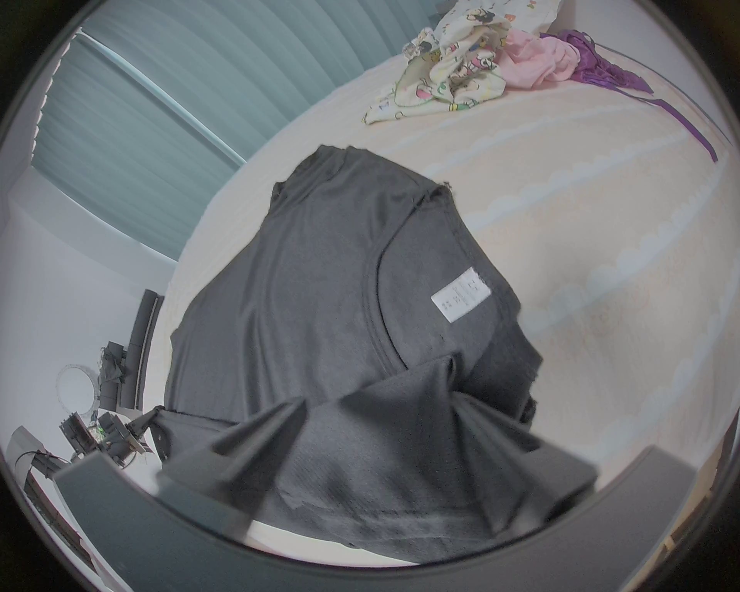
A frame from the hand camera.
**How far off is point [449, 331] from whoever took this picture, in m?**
0.108 metres

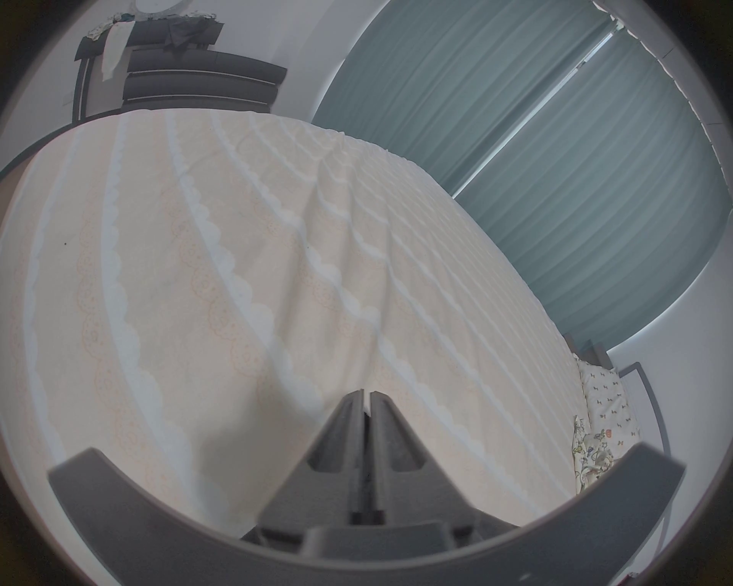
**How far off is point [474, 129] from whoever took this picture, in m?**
0.973 metres

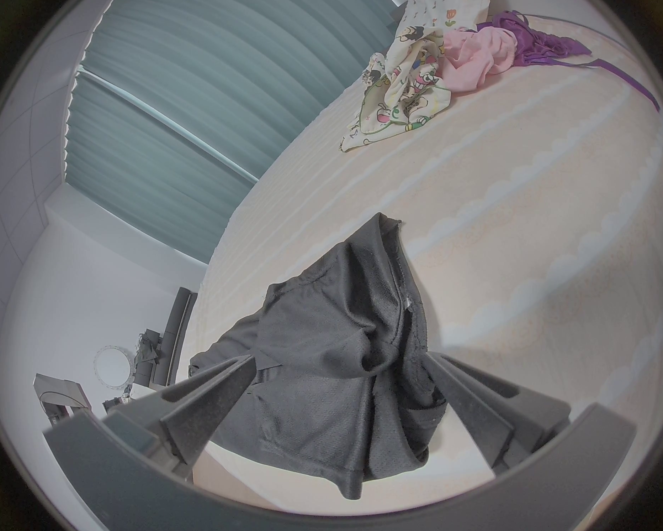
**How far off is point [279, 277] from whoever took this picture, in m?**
0.292 metres

